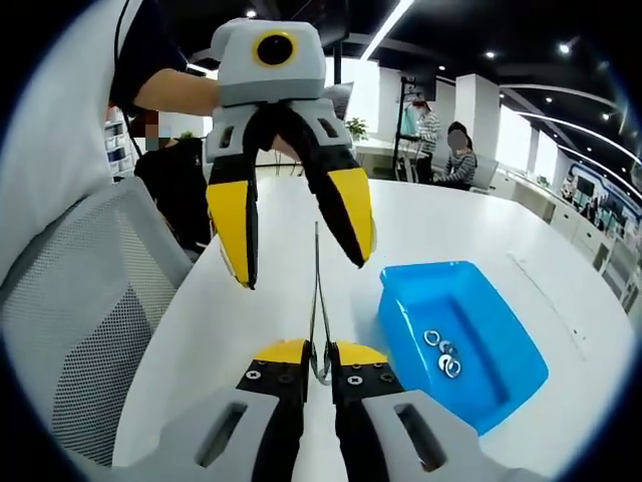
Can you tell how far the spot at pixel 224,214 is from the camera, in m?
0.08m
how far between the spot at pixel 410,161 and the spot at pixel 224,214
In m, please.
2.37m
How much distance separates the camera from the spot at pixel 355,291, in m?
0.24m
